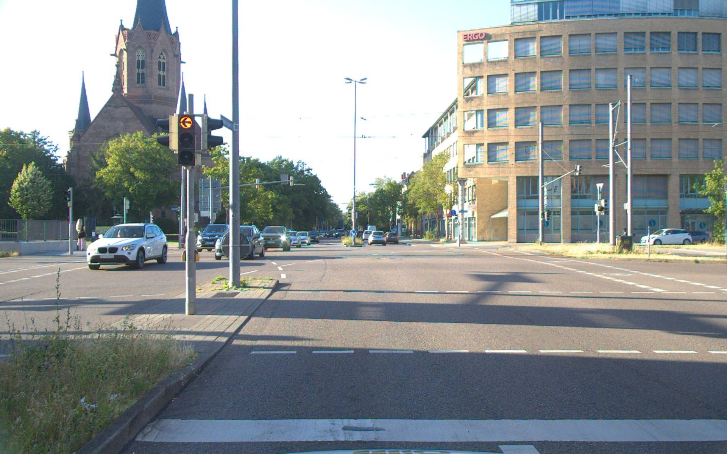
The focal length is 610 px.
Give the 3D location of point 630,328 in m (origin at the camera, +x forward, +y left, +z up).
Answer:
(9.06, -3.87, -1.48)

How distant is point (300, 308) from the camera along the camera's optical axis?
10984mm

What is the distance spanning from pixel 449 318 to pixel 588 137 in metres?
58.9

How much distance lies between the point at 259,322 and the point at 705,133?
66240 millimetres

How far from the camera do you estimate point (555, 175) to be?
6498 centimetres

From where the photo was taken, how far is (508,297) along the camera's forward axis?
12.7m

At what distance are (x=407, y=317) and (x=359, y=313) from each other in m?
0.85

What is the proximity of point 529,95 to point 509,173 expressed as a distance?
8149 millimetres

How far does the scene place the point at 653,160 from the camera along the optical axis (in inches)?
2488

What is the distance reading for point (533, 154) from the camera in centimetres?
6500

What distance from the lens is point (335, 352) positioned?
7.34m

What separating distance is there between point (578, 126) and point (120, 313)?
6029 cm

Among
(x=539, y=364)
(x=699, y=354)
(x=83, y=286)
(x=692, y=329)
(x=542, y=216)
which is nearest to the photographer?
(x=539, y=364)

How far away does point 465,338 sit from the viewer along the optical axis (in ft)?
26.7

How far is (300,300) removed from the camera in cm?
1204

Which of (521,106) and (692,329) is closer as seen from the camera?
(692,329)

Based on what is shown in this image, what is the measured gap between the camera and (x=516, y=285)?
14614mm

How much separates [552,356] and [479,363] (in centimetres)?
94

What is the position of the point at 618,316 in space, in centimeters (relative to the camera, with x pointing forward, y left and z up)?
(1013, -414, -148)

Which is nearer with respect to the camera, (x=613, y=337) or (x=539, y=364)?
(x=539, y=364)

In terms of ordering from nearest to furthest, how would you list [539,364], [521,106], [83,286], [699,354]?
[539,364] → [699,354] → [83,286] → [521,106]

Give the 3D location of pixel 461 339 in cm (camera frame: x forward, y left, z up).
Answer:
(814, -122, -147)
